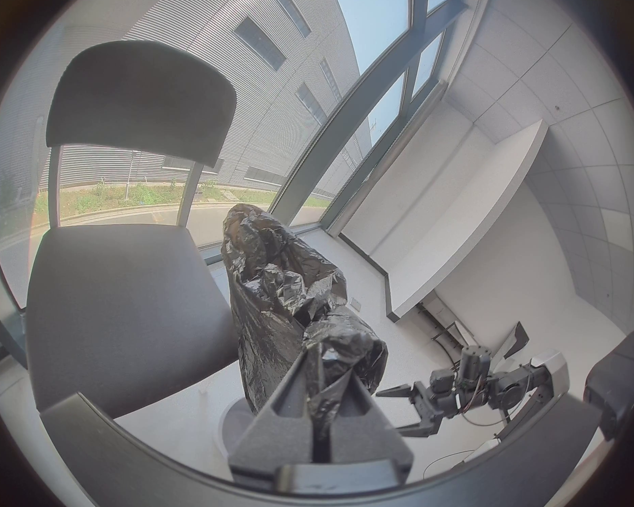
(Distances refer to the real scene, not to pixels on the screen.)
How far is point (412, 141) located from point (434, 252)?
=> Measured point to point, point (412, 141) and point (434, 252) are 1.69 m apart.
How far away does point (417, 341) sit from the point where this was shot?
=> The depth of point (417, 341) is 1.75 m.
In the actual world, point (417, 341) is how far from point (250, 155)?
=> The estimated distance from point (250, 155) to point (417, 341) is 2.35 m.
What's the distance to point (250, 155) from the camera position?
=> The z-distance from the camera to point (250, 155) is 0.74 m.
ok so point (387, 270) and point (434, 252), which one is further away from the camera in this shot
=> Between point (387, 270) and point (434, 252), the greater distance from the camera belongs to point (387, 270).
Need the farther of point (412, 141) and point (215, 257) from the camera.
=> In terms of distance to the camera, between point (412, 141) and point (215, 257) the larger belongs to point (412, 141).
